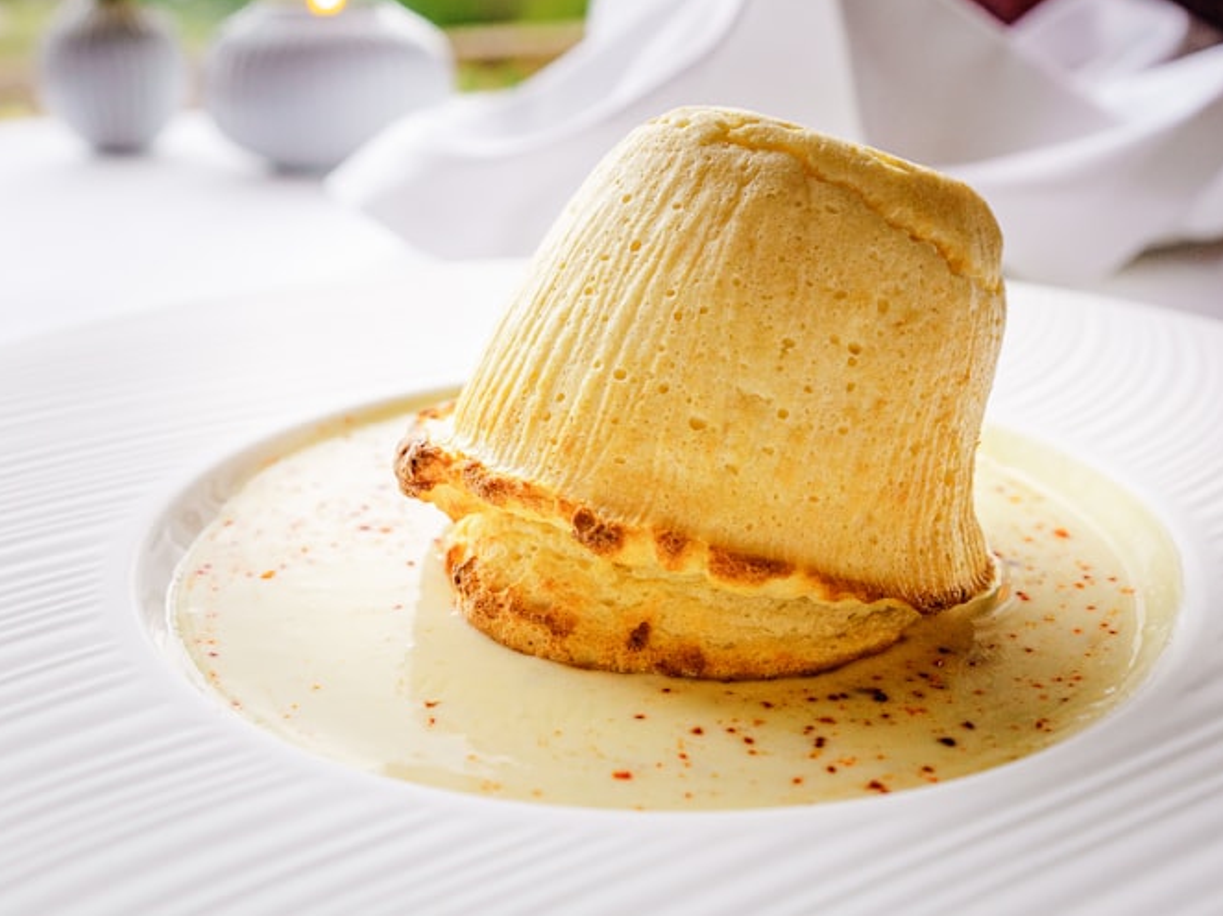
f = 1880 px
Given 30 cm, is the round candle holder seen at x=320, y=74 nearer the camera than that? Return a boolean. False
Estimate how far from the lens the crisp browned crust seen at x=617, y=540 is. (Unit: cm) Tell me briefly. That's 25.1 cm.
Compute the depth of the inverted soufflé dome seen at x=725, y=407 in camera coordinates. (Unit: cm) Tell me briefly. Roughly 25.7 cm from the viewpoint.
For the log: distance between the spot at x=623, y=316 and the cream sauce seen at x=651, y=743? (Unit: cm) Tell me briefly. Close to 6.0 cm.
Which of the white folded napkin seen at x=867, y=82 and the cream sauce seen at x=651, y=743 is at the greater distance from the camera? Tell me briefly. The farther one is the white folded napkin.
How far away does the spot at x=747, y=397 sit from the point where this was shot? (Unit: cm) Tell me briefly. It's about 25.7 cm away.
